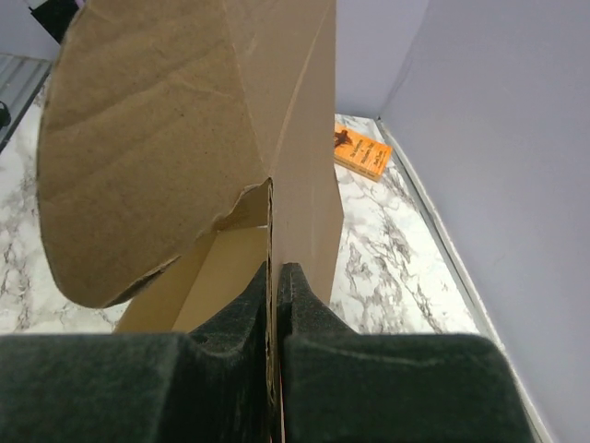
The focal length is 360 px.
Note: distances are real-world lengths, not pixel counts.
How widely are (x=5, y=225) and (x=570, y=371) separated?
0.74 metres

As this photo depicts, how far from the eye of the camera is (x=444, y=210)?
2.270 ft

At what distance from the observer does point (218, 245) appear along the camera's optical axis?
0.43 metres

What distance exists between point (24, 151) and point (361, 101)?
709 mm

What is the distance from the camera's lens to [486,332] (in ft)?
1.78

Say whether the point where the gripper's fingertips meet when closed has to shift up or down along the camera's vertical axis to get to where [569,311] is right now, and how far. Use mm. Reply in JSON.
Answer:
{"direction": "down", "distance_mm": 93}

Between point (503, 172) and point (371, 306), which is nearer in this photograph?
point (371, 306)

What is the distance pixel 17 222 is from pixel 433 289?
1.972 ft

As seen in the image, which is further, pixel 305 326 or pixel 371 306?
pixel 371 306

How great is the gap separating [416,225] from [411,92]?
34.0cm

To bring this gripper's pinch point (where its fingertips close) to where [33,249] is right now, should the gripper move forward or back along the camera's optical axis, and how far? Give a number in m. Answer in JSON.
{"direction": "forward", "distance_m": 0.303}

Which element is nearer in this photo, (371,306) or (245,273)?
(245,273)

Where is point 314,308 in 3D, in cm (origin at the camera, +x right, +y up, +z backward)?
(0.5, -2.2, -9.4)

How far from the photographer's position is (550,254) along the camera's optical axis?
1.578ft

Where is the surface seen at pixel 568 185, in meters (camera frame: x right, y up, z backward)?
(0.351, 0.049, -0.463)

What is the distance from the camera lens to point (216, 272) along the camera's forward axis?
402mm

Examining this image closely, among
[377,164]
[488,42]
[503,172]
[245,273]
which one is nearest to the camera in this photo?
[245,273]

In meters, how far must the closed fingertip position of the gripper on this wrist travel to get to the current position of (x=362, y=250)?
0.46

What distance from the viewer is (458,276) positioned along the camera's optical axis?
606 mm

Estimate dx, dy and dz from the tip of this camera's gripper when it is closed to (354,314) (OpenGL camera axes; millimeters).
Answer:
(87, -108, -355)

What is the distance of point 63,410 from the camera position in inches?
1.18

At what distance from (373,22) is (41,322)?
795 millimetres

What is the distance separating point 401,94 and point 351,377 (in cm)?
91.7

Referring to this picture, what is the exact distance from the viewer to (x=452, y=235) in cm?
66.5

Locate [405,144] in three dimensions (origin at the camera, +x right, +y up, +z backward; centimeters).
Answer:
(24.9, 18.1, -83.2)

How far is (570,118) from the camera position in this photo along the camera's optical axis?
46.5 cm

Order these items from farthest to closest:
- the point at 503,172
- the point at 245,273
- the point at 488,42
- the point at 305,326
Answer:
the point at 488,42 > the point at 503,172 > the point at 245,273 > the point at 305,326
